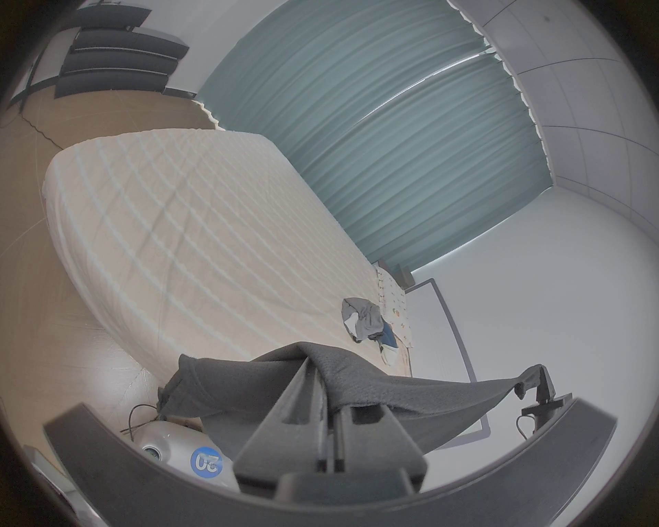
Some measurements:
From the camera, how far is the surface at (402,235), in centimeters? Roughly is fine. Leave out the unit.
186
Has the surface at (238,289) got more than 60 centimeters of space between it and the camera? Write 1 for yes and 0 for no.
0
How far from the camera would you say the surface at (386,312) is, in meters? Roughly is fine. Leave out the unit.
1.25
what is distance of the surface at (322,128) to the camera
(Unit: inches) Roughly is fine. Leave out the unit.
56
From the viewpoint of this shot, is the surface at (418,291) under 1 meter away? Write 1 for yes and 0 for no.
0
